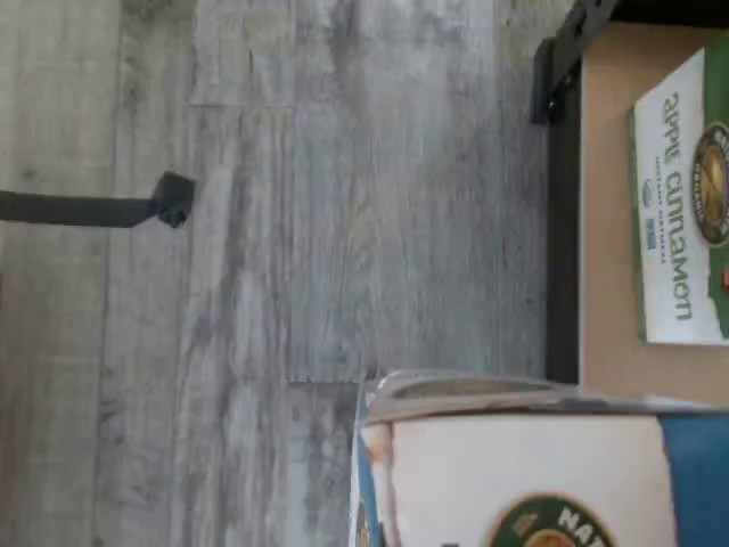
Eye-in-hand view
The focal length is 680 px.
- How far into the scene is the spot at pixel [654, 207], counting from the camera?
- Depth: 33.3 centimeters.
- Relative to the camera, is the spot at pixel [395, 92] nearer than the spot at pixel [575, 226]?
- no
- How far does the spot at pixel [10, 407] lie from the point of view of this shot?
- I'd estimate 43.0 centimeters.
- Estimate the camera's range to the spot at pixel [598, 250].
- Roughly 36.1 centimeters from the viewpoint.
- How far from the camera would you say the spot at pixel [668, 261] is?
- I'd say 32.0 centimeters.
